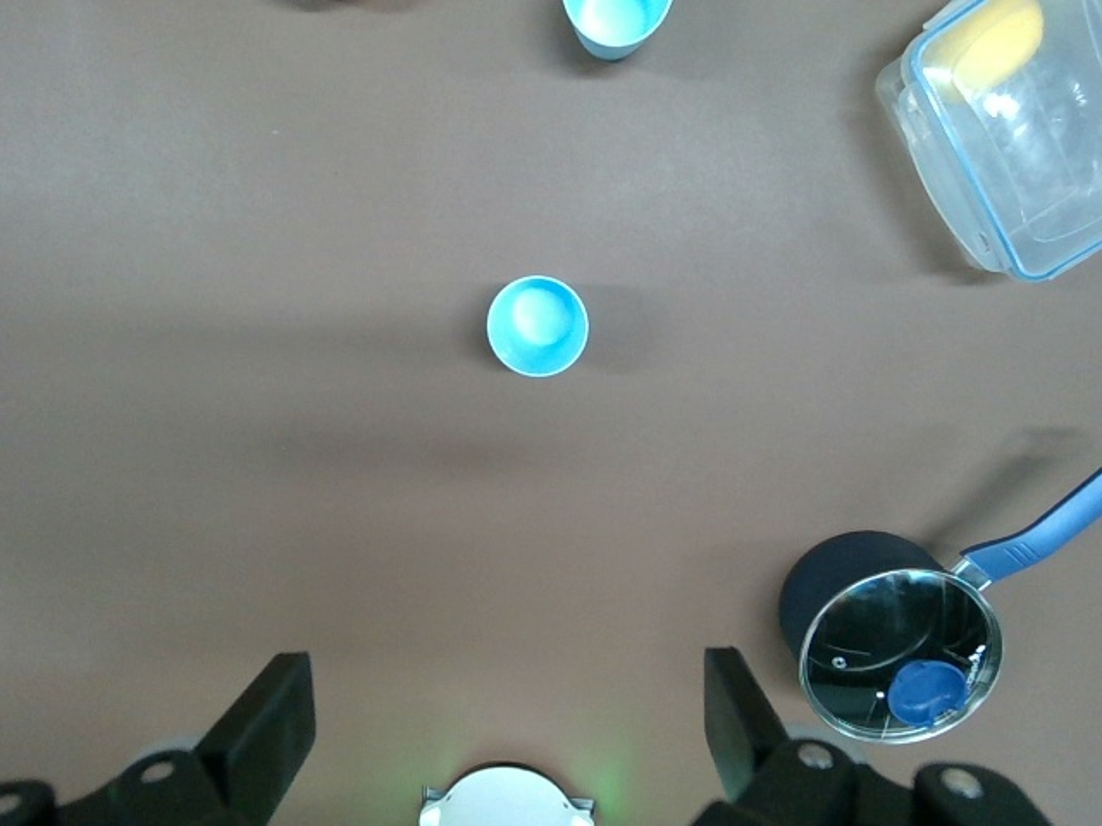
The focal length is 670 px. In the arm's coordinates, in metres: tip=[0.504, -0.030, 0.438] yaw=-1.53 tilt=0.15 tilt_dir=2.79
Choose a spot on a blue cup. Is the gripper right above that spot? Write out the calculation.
Blue cup: at (538, 322)
Spot straight below the gripper: (563, 373)
Error right in the image ≈ -0.023 m
Error up in the image ≈ 0.034 m
Image right, in the arm's axes = (cos(yaw), sin(yaw)) = (cos(-1.53), sin(-1.53)) = (0.041, -0.999)
Image up, in the arm's axes = (-sin(yaw), cos(yaw)) = (0.999, 0.041)
Move = error right × image right + error up × image up = -0.023 × (0.041, -0.999) + 0.034 × (0.999, 0.041) = (0.033, 0.024) m
New position = tip + move = (0.504, -0.030) + (0.033, 0.024) = (0.537, -0.006) m
Distance to move = √(0.033² + 0.024²) = 0.041 m
Lined up (within 0.02 m)? 0.041 ≥ 0.02, so no
